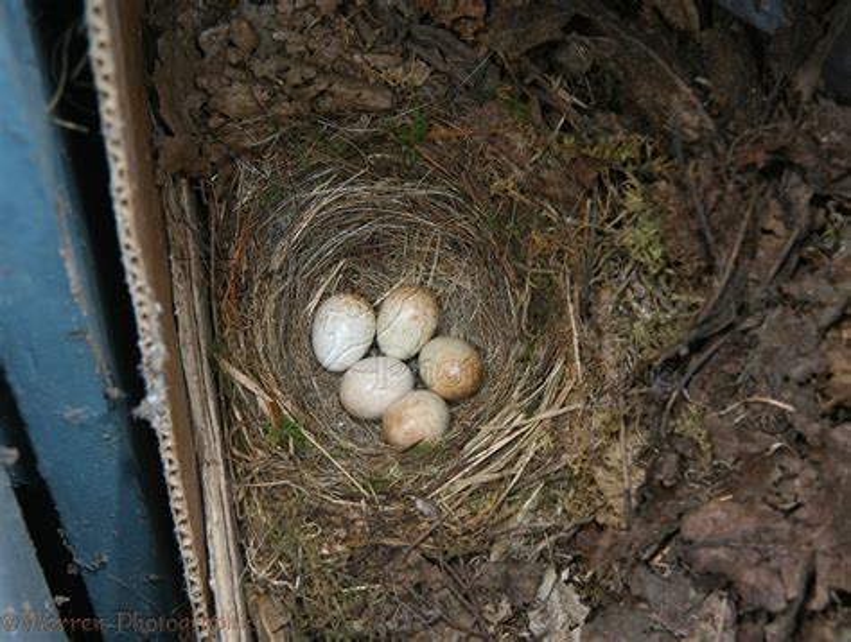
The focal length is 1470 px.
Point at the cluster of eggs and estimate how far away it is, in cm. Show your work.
Position in the image: (390, 366)
Endpoints: (325, 300), (447, 409)
Size in pixels = √((447 − 325)² + (409 − 300)²) = 164 px
Actual size ≈ 4.2 cm
Depth = focal length × actual size ÷ size in pixels = 1470 × 4.2 ÷ 164 = 37.6 cm
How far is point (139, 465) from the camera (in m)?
0.318
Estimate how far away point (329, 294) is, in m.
0.386
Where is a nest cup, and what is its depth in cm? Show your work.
Position in the image: (372, 268)
Endpoints: (239, 303), (516, 286)
Size in pixels = √((516 − 239)² + (303 − 286)²) = 278 px
Actual size ≈ 7.0 cm
Depth = focal length × actual size ÷ size in pixels = 1470 × 7.0 ÷ 278 = 37.0 cm
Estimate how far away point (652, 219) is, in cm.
32.3
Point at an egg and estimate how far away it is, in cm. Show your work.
Position in the image: (342, 330)
Endpoints: (331, 370), (354, 294)
Size in pixels = √((354 − 331)² + (370 − 294)²) = 79 px
Actual size ≈ 2.0 cm
Depth = focal length × actual size ÷ size in pixels = 1470 × 2.0 ÷ 79 = 37.2 cm
